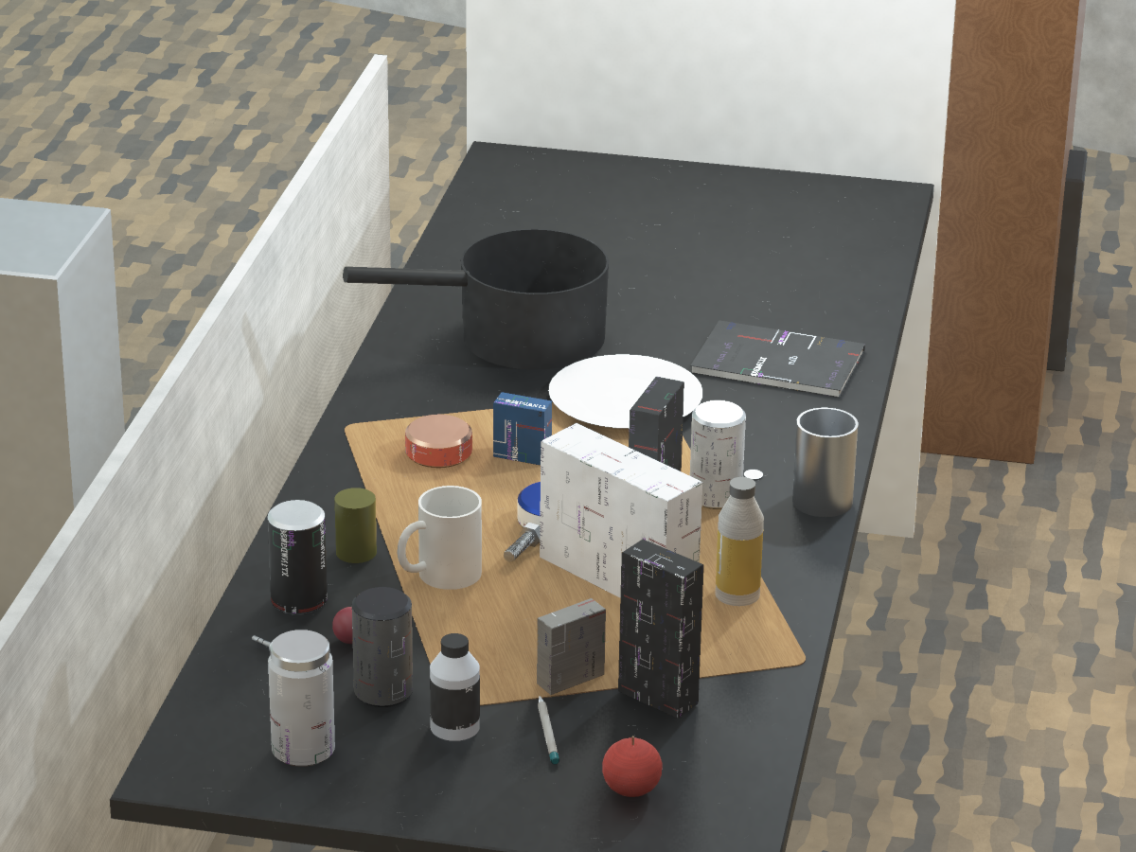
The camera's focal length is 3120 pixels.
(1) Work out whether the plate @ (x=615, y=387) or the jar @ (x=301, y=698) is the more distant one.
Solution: the plate
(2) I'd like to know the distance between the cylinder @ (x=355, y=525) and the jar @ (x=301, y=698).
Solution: 0.4 m
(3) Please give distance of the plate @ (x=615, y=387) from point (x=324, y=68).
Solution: 2.7 m
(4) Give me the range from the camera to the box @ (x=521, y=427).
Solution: 3.9 m
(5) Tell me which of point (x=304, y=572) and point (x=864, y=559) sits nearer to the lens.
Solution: point (x=304, y=572)
